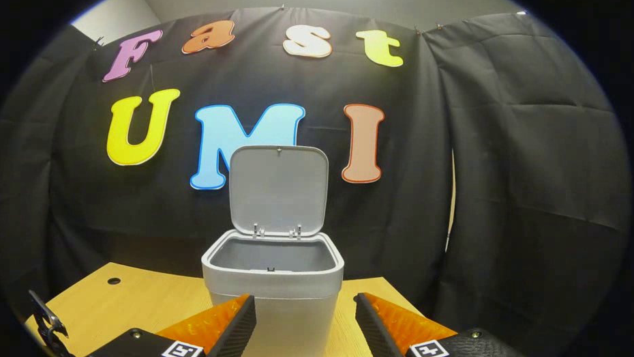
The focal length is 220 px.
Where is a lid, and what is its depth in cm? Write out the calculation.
Location: (278, 188)
Edges: (229, 191), (327, 191)
Apparent span = 327 - 229 = 98 px
Real span: about 18.8 cm
Distance from the camera = focal length * real span / apparent span = 220 * 18.8 / 98 = 42.2 cm
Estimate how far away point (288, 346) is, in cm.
27.5
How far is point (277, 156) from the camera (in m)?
0.381
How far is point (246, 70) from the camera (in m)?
0.561
